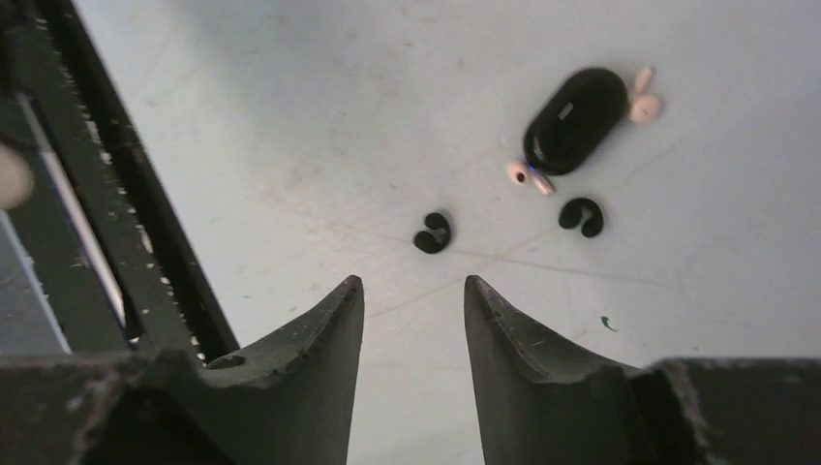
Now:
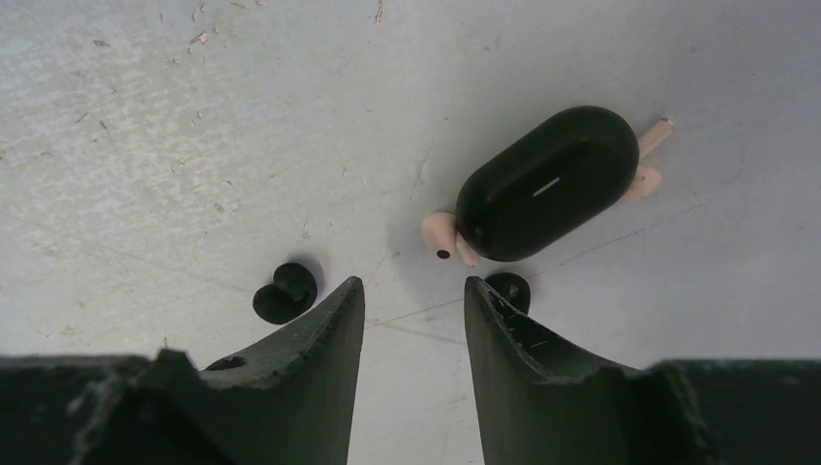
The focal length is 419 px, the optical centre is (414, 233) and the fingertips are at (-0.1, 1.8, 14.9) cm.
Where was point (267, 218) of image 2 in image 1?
[418, 188]
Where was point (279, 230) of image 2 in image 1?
[425, 194]
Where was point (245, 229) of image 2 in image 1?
[407, 197]
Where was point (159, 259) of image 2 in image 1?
[362, 226]
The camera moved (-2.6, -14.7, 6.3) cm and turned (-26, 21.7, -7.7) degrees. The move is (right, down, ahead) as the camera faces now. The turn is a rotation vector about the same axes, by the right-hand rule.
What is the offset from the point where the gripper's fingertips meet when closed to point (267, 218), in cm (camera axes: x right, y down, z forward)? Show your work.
Match in image 1: (418, 188)
Lens distortion: small
With the camera's turn undone = (418, 188) rotated by (26, -21.7, 7.7) degrees = (258, -56)
Parallax in y = -56 - 218 = -274 px
Pixels from centre = -56 - 233 = -289 px
Depth = (focal length * move down - pixels from centre * move ahead) / parallax = (419 * (-14.7) - (-289) * 6.3) / (-274) = (-6159.3 - (-1820.7)) / (-274) = -4338.6 / (-274) = 15.8 cm
Right of the camera = (x - centre x) * depth / focal length = (267 - 414) * 15.8 / 419 = -5.5 cm
Down from the camera = (y - centre y) * depth / focal length = (218 - 233) * 15.8 / 419 = -0.6 cm
From the fingertips = (right, down, depth) - fingertips = (-5.5, -0.6, 15.8) - (-0.1, 1.8, 14.9) = (-5.4, -2.4, 0.9) cm
If I closed now, would that point be between the fingertips? no
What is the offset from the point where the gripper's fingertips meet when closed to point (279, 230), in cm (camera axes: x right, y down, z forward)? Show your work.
Match in image 1: (425, 194)
Lens distortion: small
With the camera's turn undone = (425, 194) rotated by (26, -21.7, 7.7) degrees = (267, -45)
Parallax in y = -45 - 230 = -275 px
Pixels from centre = -45 - 233 = -278 px
Depth = (focal length * move down - pixels from centre * move ahead) / parallax = (419 * (-14.7) - (-278) * 6.3) / (-275) = (-6159.3 - (-1751.4)) / (-275) = -4407.9 / (-275) = 16.0 cm
Right of the camera = (x - centre x) * depth / focal length = (279 - 414) * 16.0 / 419 = -5.2 cm
Down from the camera = (y - centre y) * depth / focal length = (230 - 233) * 16.0 / 419 = -0.1 cm
From the fingertips = (right, down, depth) - fingertips = (-5.2, -0.1, 16.0) - (-0.1, 1.8, 14.9) = (-5.1, -1.9, 1.1) cm
If I closed now, would that point be between the fingertips? no
